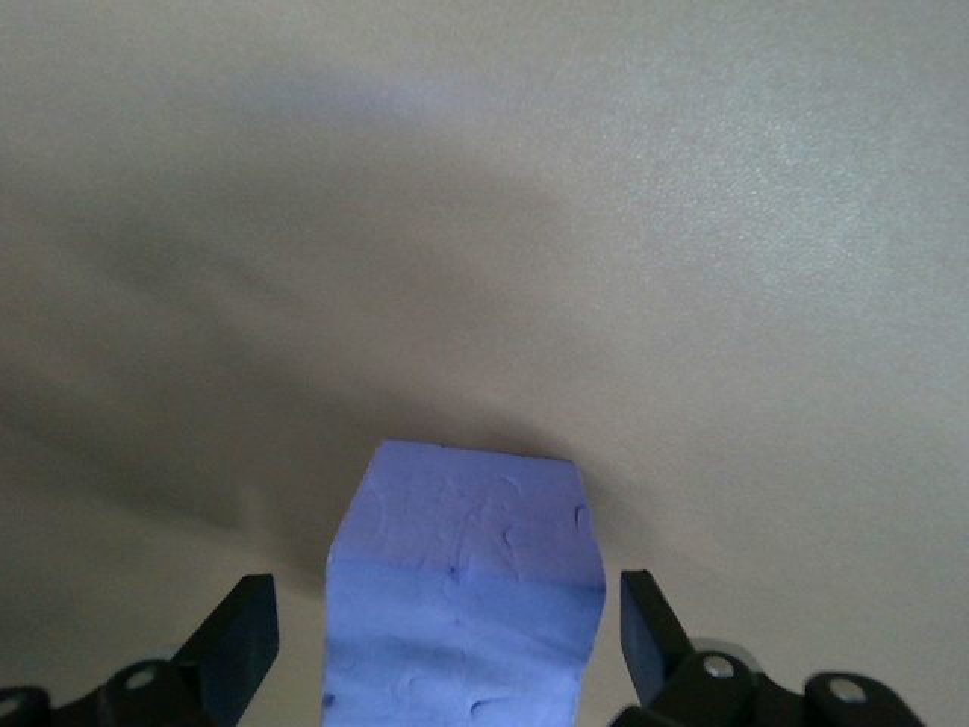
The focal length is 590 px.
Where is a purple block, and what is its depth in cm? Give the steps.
Position in the image: (465, 583)
Edges: (327, 583), (603, 588)
Apparent span = √((603 − 327)² + (588 − 583)²) = 276 px
Actual span ≈ 5.5 cm
Depth = focal length × actual span ÷ apparent span = 590 × 5.5 ÷ 276 = 11.8 cm
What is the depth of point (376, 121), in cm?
14.8
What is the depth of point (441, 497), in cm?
14.1
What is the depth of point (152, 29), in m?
0.144
